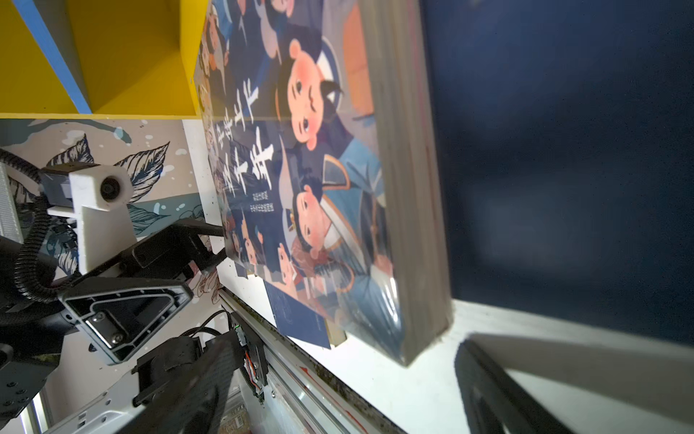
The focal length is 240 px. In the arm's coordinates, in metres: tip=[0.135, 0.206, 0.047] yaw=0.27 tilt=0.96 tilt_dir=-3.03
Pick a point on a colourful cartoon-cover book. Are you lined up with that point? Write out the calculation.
Colourful cartoon-cover book: at (283, 83)
Going straight down, the gripper lands at: (395, 319)
Offset right in the image: about -0.042 m
Offset up in the image: about 0.093 m
Image right, in the arm's axes = (cos(yaw), sin(yaw)) = (cos(0.27), sin(0.27)) = (0.964, 0.267)
Image up, in the arm's axes = (-sin(yaw), cos(yaw)) = (-0.267, 0.964)
Move = offset right * image right + offset up * image up = -0.042 * (0.964, 0.267) + 0.093 * (-0.267, 0.964) = (-0.065, 0.078) m
Target = tip + move = (0.135, 0.206) + (-0.065, 0.078) = (0.070, 0.284) m
Distance to move = sqrt((-0.065)^2 + 0.078^2) = 0.102 m
Lined up (within 0.02 m)? 0.102 >= 0.02, so no
